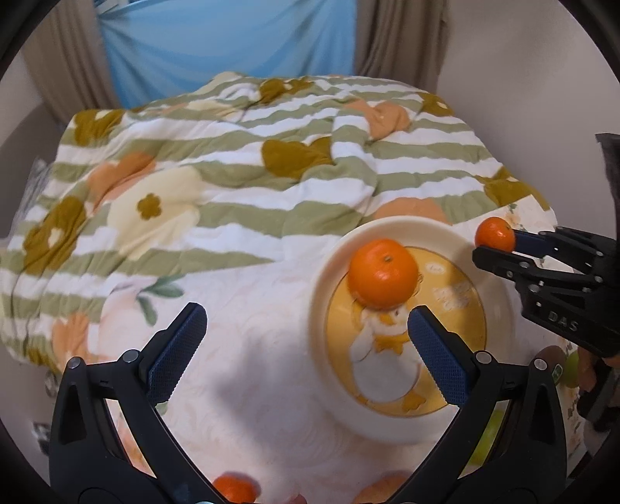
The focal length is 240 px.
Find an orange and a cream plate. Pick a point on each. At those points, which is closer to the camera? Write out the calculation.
Orange: at (383, 278), depth ≈ 17.0 cm
Cream plate: at (391, 428), depth ≈ 12.5 cm
Compare the depths: 12.5 < 17.0
Answer: cream plate
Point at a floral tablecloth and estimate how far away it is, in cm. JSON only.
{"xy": [248, 372], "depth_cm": 17.3}
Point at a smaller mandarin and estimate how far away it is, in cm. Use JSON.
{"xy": [495, 234], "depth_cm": 14.1}
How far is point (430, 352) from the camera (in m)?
0.082
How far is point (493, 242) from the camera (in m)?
0.141
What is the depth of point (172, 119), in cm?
57.1
